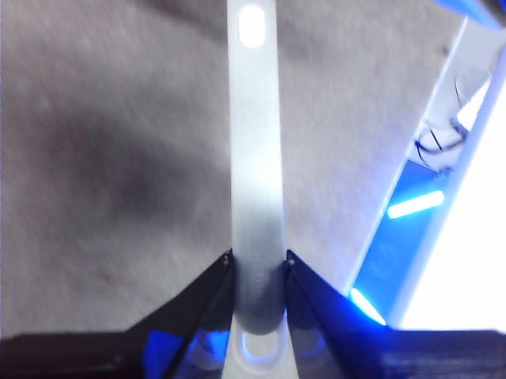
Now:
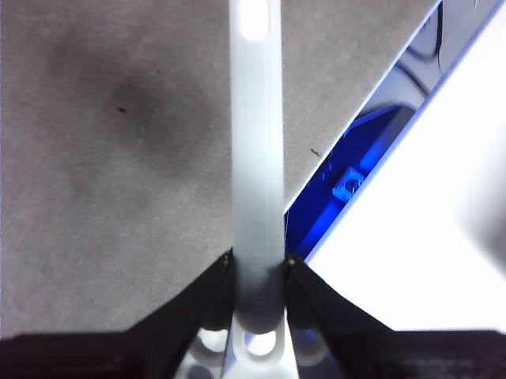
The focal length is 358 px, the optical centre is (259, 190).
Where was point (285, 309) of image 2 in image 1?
moved
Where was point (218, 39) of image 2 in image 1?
[170, 229]
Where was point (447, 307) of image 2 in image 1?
out of view
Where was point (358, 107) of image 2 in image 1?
[352, 273]
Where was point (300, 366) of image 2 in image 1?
on the gripper
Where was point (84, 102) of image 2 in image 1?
hidden
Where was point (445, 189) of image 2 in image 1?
hidden
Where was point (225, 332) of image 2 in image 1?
moved
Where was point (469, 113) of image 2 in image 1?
[481, 251]
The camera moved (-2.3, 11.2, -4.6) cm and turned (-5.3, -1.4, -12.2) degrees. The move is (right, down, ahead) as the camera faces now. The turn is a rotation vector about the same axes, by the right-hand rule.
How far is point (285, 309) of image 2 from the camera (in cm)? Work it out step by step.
Same point in image 1: it moved, so can't triangulate
Depth ≈ 12.1 cm
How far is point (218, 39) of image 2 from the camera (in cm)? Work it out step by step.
Same point in image 1: (170, 229)
Lens distortion: small
Corrected for the turn = (170, 229) rotated by (5.3, 1.4, 12.2) degrees = (177, 177)
Parallax in y = 177 - 39 = 138 px
Pixels from centre = 177 - 190 = -13 px
Depth = (focal length × move down - pixels from centre × move ahead) / parallax = (358 × 11.2 - (-13) × (-4.6)) / 138 = (4009.6 - 59.8) / 138 = 3949.8 / 138 = 28.6 cm
